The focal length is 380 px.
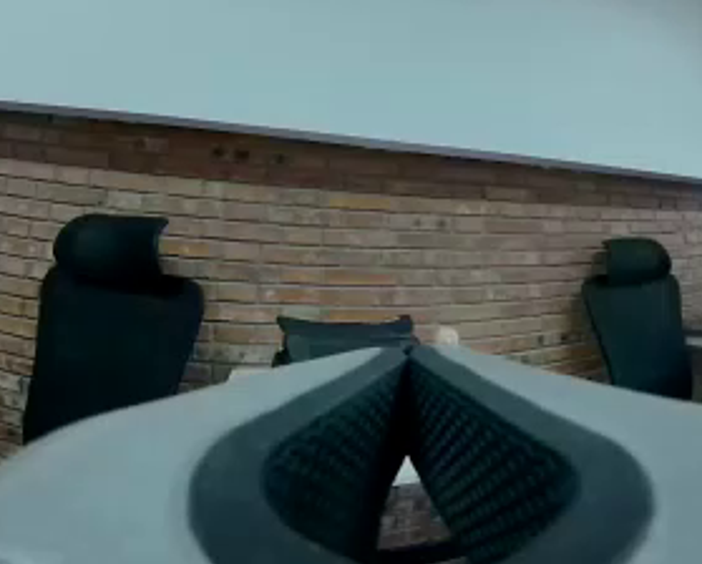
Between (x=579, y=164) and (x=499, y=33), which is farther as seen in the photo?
(x=579, y=164)

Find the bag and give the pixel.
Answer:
[348, 338]

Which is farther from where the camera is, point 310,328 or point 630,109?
point 630,109

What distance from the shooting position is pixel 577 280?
1320mm

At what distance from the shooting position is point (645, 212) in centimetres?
137.7

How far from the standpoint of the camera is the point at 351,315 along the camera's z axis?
117.8 cm

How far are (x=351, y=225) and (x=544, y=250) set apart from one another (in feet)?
2.370

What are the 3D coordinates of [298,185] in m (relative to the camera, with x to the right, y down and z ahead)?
(-0.165, -0.287, 1.129)

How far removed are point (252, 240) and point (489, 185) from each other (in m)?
0.808

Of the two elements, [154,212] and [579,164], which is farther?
[579,164]

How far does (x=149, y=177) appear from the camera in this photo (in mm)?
1055

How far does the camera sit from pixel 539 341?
4.256ft

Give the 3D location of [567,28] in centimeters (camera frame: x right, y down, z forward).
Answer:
(85.7, -97.0, 111.3)

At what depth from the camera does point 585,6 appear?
44.45 inches

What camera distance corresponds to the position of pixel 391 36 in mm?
999

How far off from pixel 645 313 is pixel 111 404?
1.682 metres

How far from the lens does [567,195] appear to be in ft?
4.246

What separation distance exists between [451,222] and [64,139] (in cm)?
126.5
